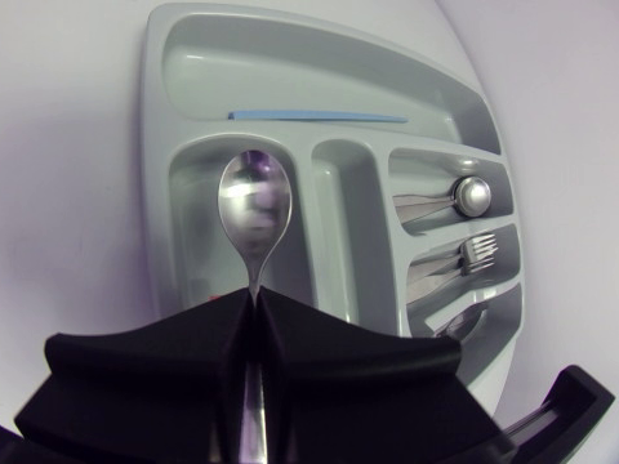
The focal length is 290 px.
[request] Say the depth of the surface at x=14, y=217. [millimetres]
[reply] ~87 millimetres
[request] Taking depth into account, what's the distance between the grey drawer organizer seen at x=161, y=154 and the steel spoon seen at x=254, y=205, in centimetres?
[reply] ~4.5 centimetres
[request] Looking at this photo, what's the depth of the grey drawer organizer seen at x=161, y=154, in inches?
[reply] ~4.1 inches
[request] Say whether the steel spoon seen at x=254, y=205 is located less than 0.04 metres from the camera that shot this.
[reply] no
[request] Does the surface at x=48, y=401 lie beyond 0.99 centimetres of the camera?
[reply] yes
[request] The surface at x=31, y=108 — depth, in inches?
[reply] ~3.6 inches
